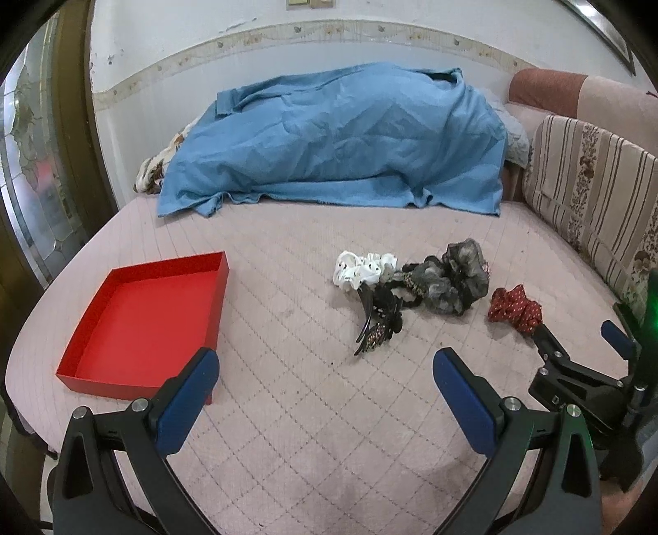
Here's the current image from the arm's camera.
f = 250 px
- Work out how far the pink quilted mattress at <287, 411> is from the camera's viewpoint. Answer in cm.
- 21.4 cm
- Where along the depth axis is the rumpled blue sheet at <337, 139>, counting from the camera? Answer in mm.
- 551 mm
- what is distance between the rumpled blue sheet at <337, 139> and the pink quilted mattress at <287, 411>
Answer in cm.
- 57.3 cm
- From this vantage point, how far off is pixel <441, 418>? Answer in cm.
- 19.8 cm
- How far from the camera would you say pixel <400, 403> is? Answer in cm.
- 21.7 cm
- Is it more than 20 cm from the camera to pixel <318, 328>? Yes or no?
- yes
